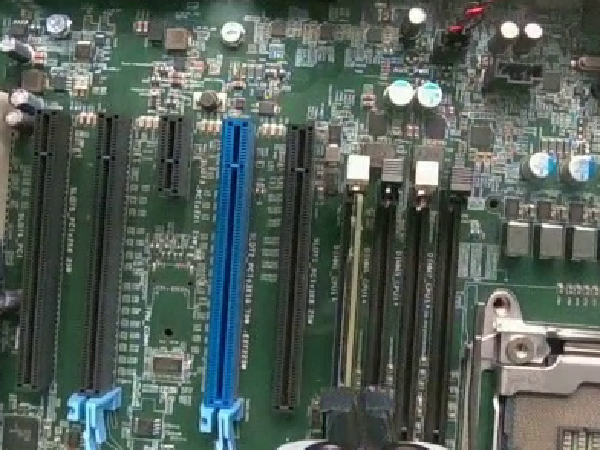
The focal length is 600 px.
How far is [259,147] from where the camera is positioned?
0.198m

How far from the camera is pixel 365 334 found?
19.5 cm

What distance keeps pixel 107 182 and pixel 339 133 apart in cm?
7.5

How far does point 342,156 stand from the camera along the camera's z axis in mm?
196

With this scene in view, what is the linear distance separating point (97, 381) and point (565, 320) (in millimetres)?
150

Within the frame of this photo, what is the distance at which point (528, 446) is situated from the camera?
0.190 meters

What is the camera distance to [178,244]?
0.655ft

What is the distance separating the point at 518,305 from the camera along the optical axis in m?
0.192

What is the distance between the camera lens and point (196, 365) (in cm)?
20.0

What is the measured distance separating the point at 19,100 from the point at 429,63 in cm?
13.1

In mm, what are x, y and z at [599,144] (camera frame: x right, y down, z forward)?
(97, -26, 191)

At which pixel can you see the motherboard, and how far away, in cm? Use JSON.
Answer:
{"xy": [290, 61], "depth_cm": 19.7}

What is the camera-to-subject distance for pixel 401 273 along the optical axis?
0.194 metres

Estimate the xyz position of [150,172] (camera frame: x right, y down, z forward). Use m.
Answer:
(-0.049, -0.018, 0.200)
